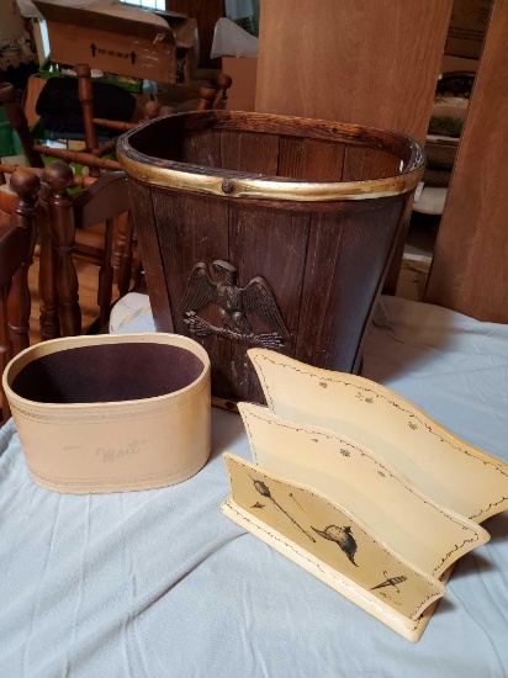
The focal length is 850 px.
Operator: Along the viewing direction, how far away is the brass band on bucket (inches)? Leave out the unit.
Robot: 33.1
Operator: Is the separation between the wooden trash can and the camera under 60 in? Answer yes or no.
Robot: Yes
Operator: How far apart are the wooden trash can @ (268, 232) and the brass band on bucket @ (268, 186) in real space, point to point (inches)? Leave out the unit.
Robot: 2.3
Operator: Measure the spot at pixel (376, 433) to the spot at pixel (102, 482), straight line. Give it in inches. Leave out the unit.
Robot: 11.8
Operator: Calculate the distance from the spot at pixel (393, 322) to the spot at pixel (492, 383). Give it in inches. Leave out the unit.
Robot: 7.5
